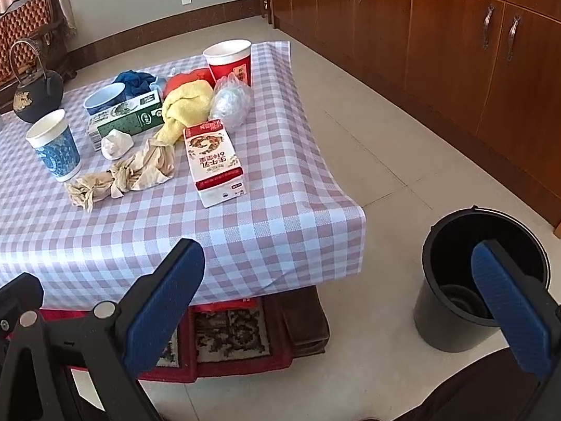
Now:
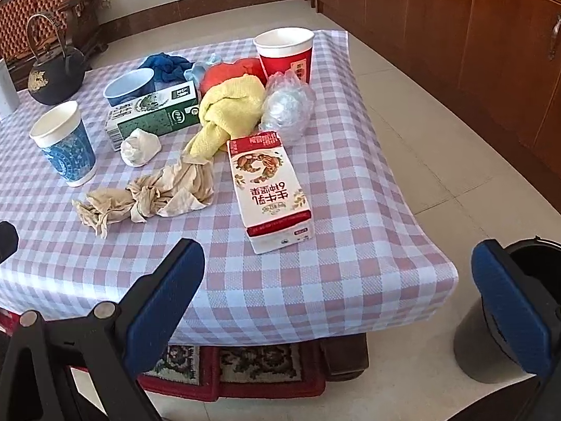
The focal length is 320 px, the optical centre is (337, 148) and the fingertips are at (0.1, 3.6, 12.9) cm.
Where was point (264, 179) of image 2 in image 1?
[209, 151]
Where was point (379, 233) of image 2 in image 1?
[299, 186]
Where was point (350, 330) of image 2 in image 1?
[290, 278]
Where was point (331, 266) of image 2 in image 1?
[260, 210]
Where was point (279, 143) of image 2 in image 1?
[222, 127]
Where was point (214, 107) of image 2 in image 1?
[173, 106]
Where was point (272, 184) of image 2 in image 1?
[215, 153]
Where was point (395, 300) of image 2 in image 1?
[315, 237]
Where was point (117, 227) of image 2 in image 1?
[100, 204]
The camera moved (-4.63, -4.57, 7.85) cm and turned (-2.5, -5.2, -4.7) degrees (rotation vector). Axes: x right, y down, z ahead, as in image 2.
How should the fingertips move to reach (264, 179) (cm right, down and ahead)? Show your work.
Match in image 1: (209, 151)
Lens distortion: small
With the camera's turn undone = (209, 151) rotated by (2.5, 5.2, 4.7) degrees = (242, 128)
Disparity in y = 128 - 179 = -51 px
Pixels from centre = 128 - 148 = -20 px
Depth = (focal length * move down - pixels from centre * move ahead) / disparity = (320 * (-4.57) - (-20) * 7.85) / (-51) = (-1462.4 - (-157)) / (-51) = -1305.4 / (-51) = 25.6 cm
Right of the camera ~ -6.0 cm
Down from the camera ~ 2.5 cm
From the fingertips = (right, down, depth) - fingertips = (-6.0, 2.5, 25.6) - (0.1, 3.6, 12.9) = (-6.1, -1.1, 12.7) cm
Between the fingers? no
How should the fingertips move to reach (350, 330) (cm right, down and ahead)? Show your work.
Match in image 1: (290, 278)
Lens distortion: too large to triangulate
Estimated depth ~ 26.6 cm
Right of the camera ~ 1.2 cm
Down from the camera ~ 17.2 cm
From the fingertips = (right, down, depth) - fingertips = (1.2, 17.2, 26.6) - (0.1, 3.6, 12.9) = (1.1, 13.6, 13.7) cm
Between the fingers? no
